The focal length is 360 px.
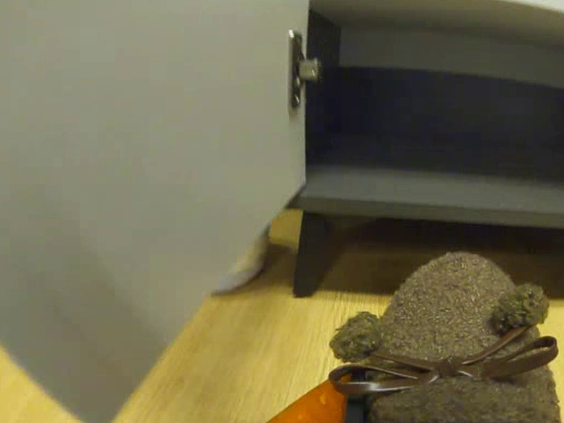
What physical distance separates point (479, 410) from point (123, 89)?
0.161 m

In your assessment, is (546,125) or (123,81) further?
(546,125)

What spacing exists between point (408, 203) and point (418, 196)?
1.6cm

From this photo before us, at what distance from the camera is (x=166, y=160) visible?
0.445 ft

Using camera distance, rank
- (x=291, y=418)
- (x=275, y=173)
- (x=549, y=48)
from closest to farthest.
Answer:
1. (x=291, y=418)
2. (x=275, y=173)
3. (x=549, y=48)

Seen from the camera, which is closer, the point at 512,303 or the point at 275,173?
the point at 512,303

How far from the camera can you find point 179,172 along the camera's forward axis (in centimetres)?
14.6

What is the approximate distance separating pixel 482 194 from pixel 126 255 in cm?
29.9

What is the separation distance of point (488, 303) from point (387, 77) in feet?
1.525

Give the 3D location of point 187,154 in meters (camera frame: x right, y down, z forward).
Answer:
(-0.043, -0.028, 0.149)

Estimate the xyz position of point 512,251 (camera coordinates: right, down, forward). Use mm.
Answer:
(290, 59, 372)

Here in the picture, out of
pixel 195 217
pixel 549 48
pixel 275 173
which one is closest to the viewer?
pixel 195 217

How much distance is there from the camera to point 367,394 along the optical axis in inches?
3.97

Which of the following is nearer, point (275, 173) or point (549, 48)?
point (275, 173)

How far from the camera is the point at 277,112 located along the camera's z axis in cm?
24.2

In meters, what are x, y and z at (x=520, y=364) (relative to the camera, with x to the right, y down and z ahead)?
(0.076, 0.060, 0.085)

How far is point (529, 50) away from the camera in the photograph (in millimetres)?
384

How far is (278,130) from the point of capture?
248 mm

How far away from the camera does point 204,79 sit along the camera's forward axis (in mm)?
150

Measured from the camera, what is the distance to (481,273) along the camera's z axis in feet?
0.466

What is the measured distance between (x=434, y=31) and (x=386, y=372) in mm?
500

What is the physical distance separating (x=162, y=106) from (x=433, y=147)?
1.313 feet

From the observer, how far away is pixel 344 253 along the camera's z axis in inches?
16.34
